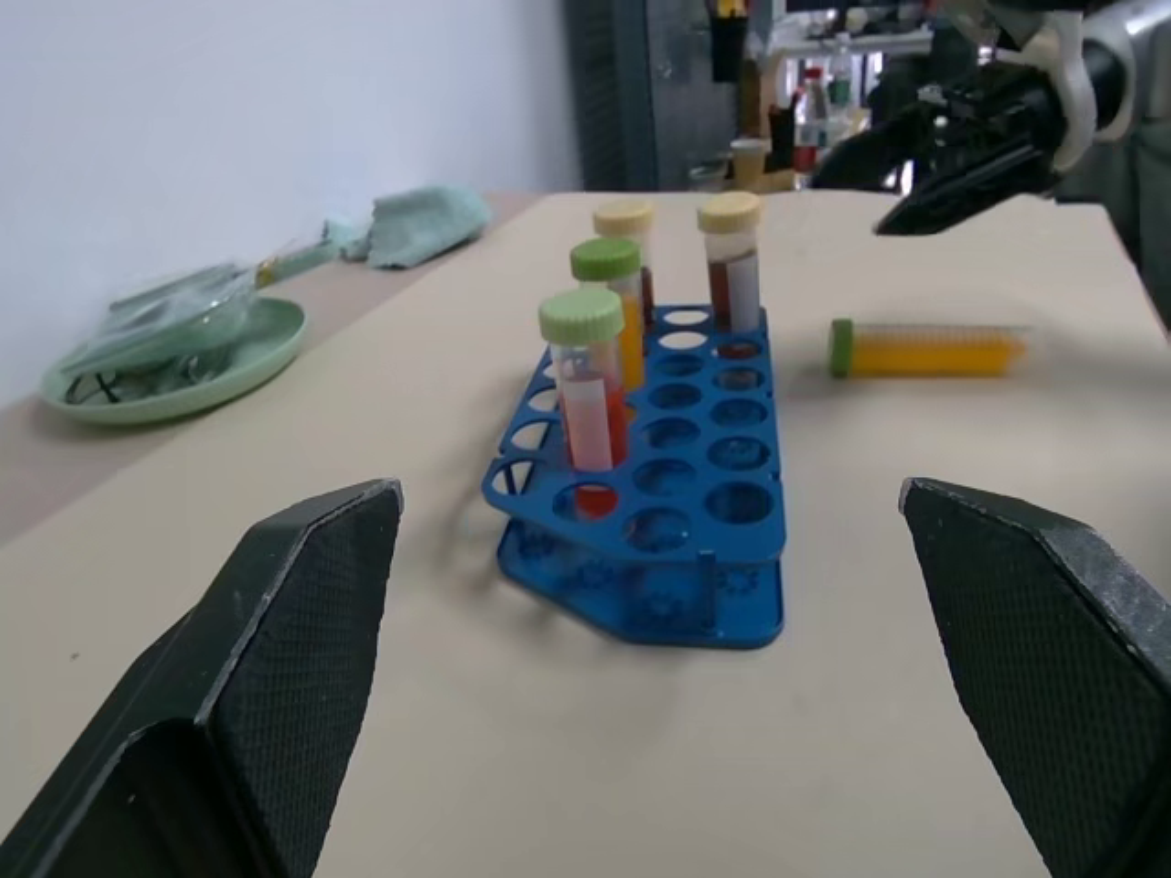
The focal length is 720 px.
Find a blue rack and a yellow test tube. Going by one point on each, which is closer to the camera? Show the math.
Blue rack: at (685, 531), depth ≈ 28.1 cm
Yellow test tube: at (864, 348), depth ≈ 43.5 cm
Depths: 28.1 < 43.5
Closer: blue rack
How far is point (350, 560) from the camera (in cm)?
8.5
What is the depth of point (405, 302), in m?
0.659
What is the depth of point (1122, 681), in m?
0.062
